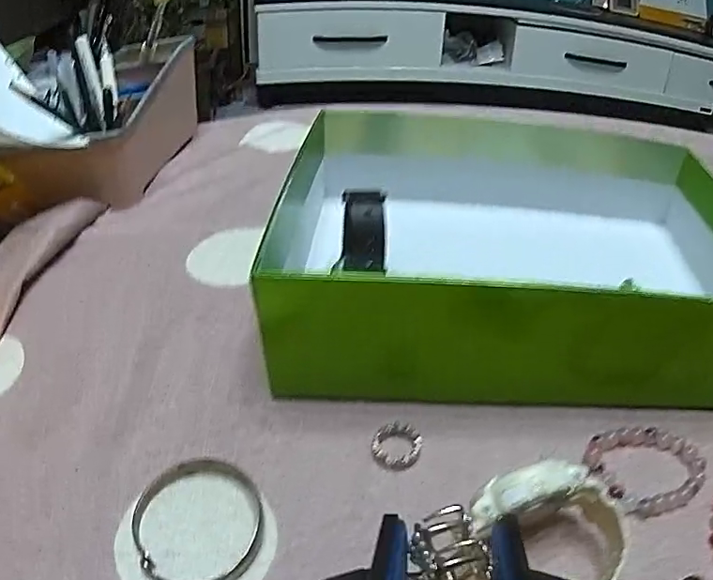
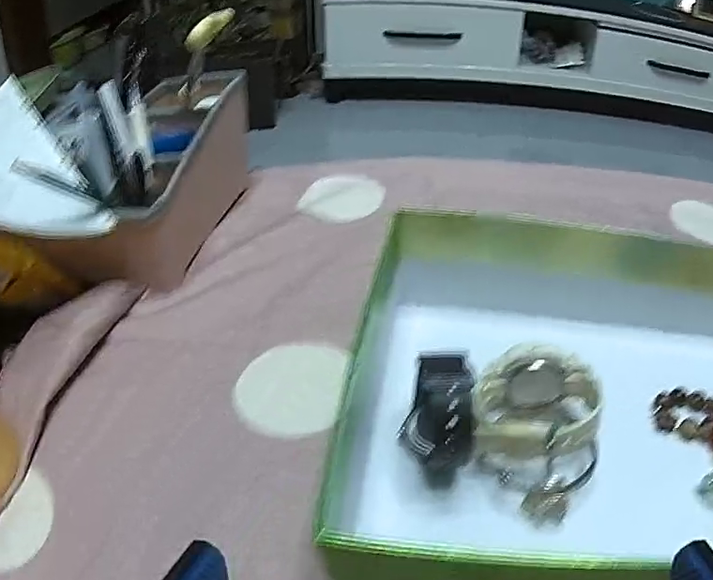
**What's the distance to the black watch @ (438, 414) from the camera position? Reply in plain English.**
The distance between the lens and the black watch @ (438, 414) is 229 mm.

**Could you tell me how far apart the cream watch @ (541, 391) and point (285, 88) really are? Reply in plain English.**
A straight line from the cream watch @ (541, 391) to point (285, 88) would be 1761 mm long.

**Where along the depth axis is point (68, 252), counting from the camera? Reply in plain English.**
Looking through the camera, point (68, 252) is about 363 mm away.

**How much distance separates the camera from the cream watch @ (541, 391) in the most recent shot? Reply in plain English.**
The distance between the lens and the cream watch @ (541, 391) in the most recent shot is 283 mm.

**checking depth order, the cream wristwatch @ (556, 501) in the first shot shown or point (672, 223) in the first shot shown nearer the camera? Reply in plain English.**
Between the cream wristwatch @ (556, 501) in the first shot shown and point (672, 223) in the first shot shown, the one more in the foreground is the cream wristwatch @ (556, 501) in the first shot shown.

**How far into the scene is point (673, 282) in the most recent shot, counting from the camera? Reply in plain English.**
The z-distance from the camera to point (673, 282) in the most recent shot is 315 mm.

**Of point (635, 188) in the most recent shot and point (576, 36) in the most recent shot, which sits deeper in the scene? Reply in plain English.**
Between point (576, 36) in the most recent shot and point (635, 188) in the most recent shot, the one that lies farther from the camera is point (576, 36) in the most recent shot.

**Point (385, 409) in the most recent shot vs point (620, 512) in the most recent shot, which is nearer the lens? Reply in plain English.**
Checking point (385, 409) in the most recent shot against point (620, 512) in the most recent shot, the one with less depth is point (620, 512) in the most recent shot.

